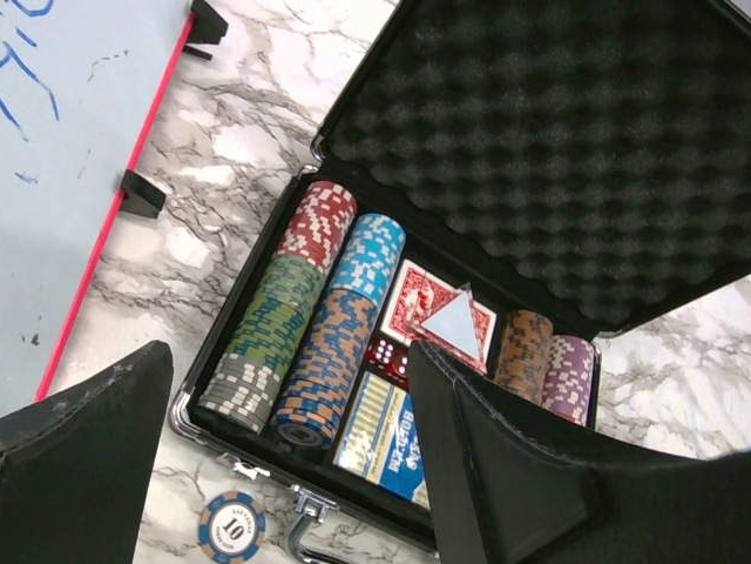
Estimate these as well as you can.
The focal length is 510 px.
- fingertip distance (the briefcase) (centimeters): 26
